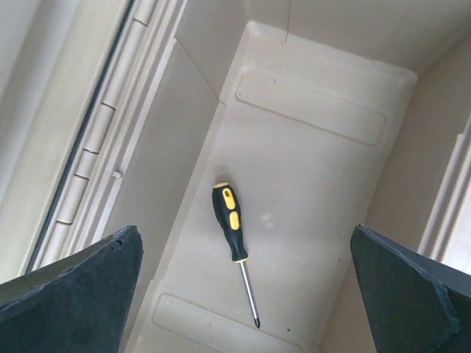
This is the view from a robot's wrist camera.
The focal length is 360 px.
Query: left or right to line up w/ the screwdriver near [226, 204]?
Result: Left.
Query: Approach-axis distance from fingertips to the screwdriver near [226, 204], please.
Result: ~14.1 centimeters.
